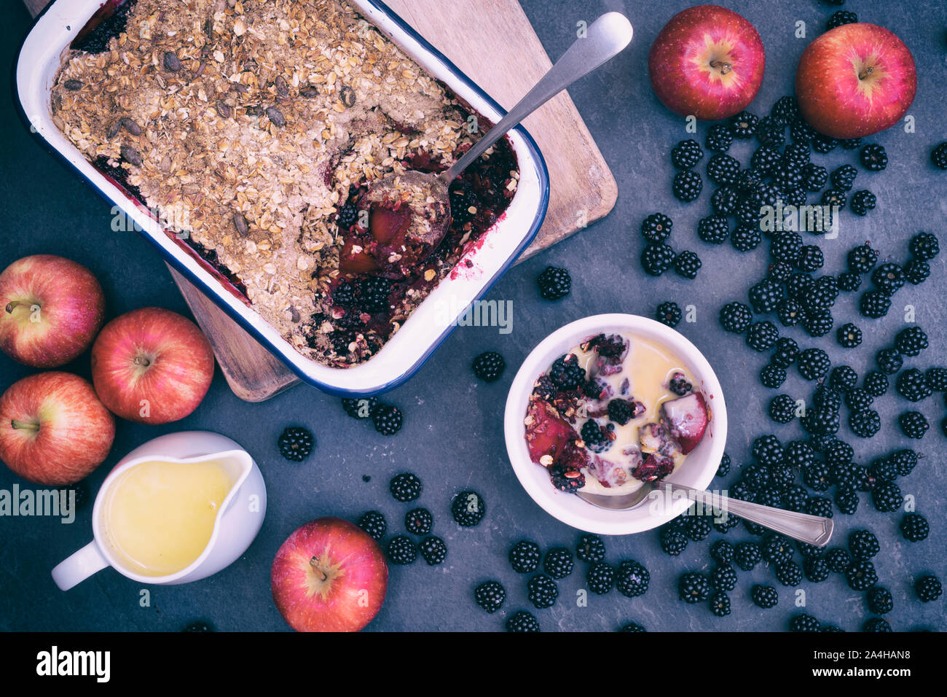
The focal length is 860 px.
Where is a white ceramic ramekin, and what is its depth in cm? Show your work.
Pixel: (684, 473)
Opposite edges: (536, 501), (695, 346)
Size in pixels = √((695 − 536)² + (501 − 346)²) = 222 px
True size ≈ 13.4 cm
Distance = focal length × true size / size in pixels = 860 × 13.4 / 222 = 51.9 cm
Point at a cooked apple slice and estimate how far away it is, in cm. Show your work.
Pixel: (687, 419)
Opposite edges: (685, 396), (688, 453)
Size in pixels = √((688 − 685)² + (453 − 396)²) = 57 px
True size ≈ 3.5 cm
Distance = focal length × true size / size in pixels = 860 × 3.5 / 57 = 52.8 cm
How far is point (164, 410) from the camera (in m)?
0.535
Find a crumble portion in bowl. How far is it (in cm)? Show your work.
Pixel: (613, 415)
Opposite edges: (527, 440), (698, 391)
Size in pixels = √((698 − 527)² + (440 − 391)²) = 178 px
True size ≈ 11.1 cm
Distance = focal length × true size / size in pixels = 860 × 11.1 / 178 = 53.6 cm
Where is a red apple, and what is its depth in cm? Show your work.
Pixel: (151, 365)
Opposite edges: (92, 360), (213, 371)
Size in pixels = √((213 − 92)² + (371 − 360)²) = 121 px
True size ≈ 7.6 cm
Distance = focal length × true size / size in pixels = 860 × 7.6 / 121 = 54.0 cm
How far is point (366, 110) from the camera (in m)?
0.486
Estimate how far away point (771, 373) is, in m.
0.569
